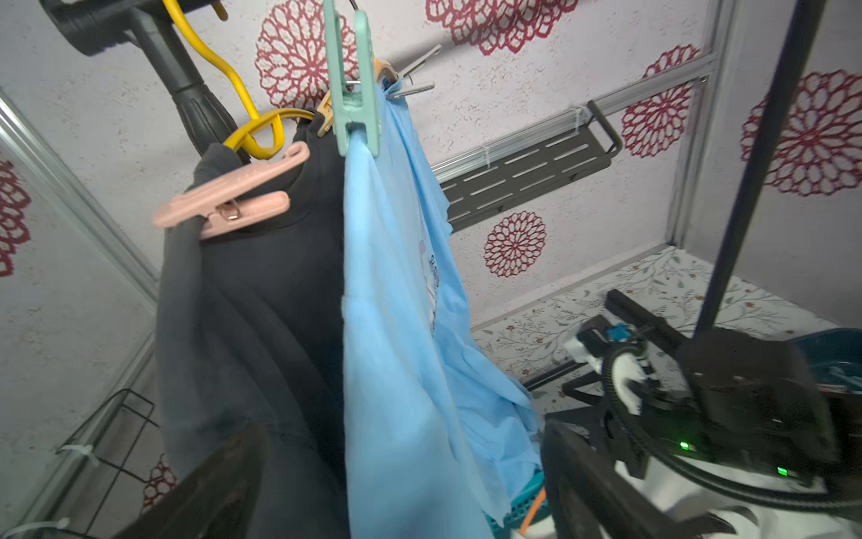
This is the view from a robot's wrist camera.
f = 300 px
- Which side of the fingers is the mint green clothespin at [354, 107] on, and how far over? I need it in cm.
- Roughly 2.7 cm left for the mint green clothespin at [354, 107].
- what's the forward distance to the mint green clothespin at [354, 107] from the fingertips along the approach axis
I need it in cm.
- About 10.1 cm along the axis.
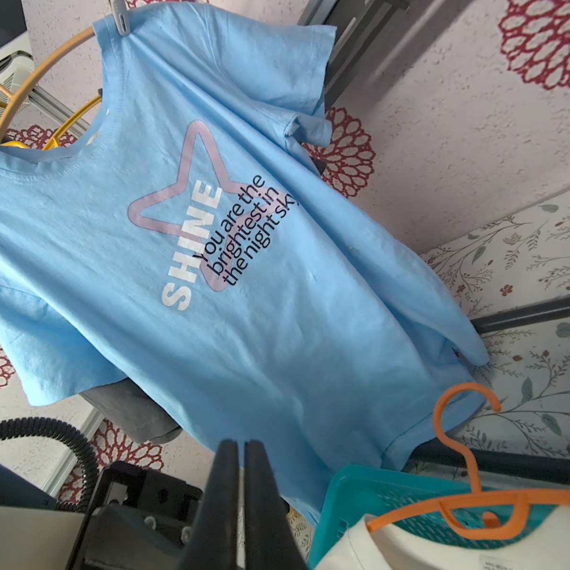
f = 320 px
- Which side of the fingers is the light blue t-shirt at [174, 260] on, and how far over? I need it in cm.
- Roughly 8.0 cm left for the light blue t-shirt.
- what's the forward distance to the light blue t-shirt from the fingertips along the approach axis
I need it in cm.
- About 27.2 cm along the axis.
